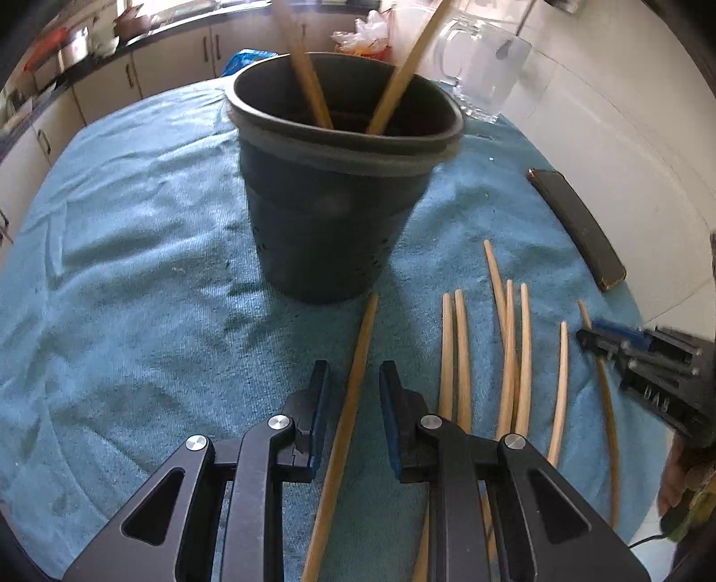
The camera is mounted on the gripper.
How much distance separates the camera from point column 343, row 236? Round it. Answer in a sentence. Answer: The range from the camera to point column 343, row 236 is 0.09 metres.
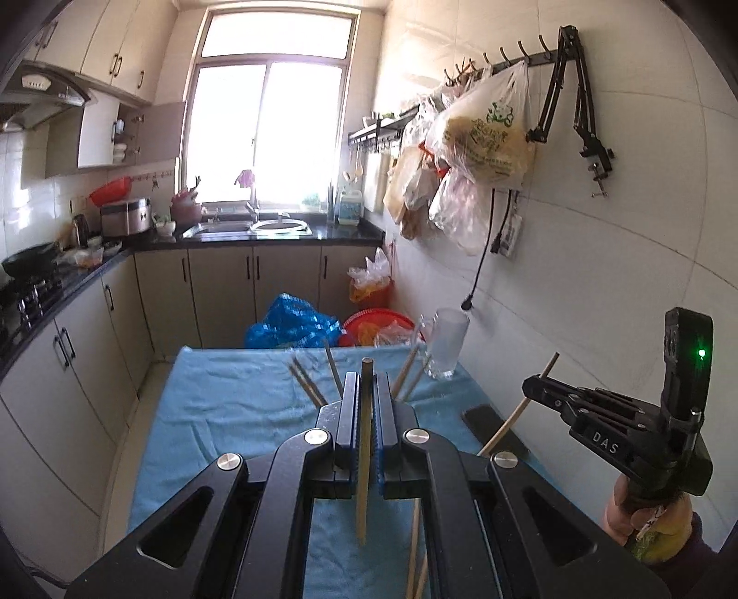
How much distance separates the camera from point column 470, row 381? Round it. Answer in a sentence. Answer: The range from the camera to point column 470, row 381 is 0.64 metres.
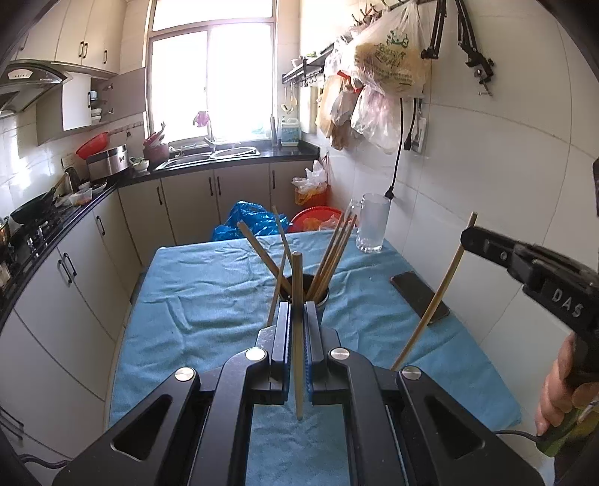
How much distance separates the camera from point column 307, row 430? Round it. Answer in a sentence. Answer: The range from the camera to point column 307, row 430 is 0.25 metres.
